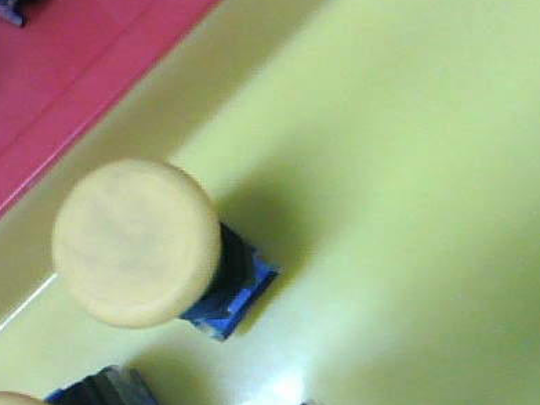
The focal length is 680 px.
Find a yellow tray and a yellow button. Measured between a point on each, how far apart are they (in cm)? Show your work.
Yellow tray: at (484, 172), depth ≈ 21.5 cm
Yellow button: at (137, 231), depth ≈ 15.3 cm
Gap across the image ≈ 9.8 cm
Depth gap = 21.5 − 15.3 = 6.2 cm
Straight-line distance = √(gap across the image² + depth gap²) = √(9.8² + 6.2²) = 11.6 cm
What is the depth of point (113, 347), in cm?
22.8
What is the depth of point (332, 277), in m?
0.219
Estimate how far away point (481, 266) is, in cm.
21.3
